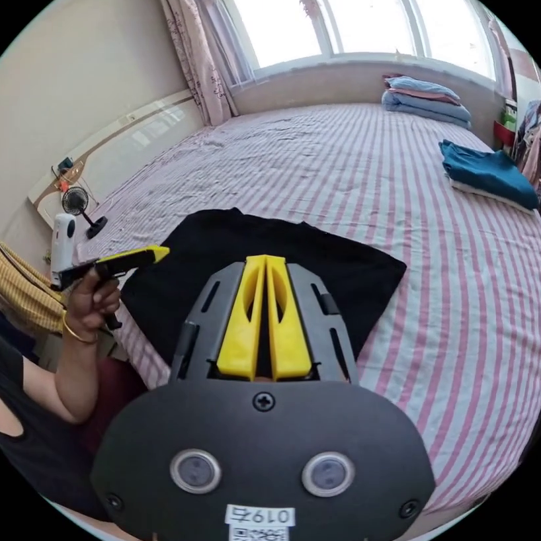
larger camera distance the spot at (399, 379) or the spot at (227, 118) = the spot at (227, 118)
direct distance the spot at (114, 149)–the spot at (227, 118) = 170 cm
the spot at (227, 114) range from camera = 220 cm
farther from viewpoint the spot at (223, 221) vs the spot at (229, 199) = the spot at (229, 199)
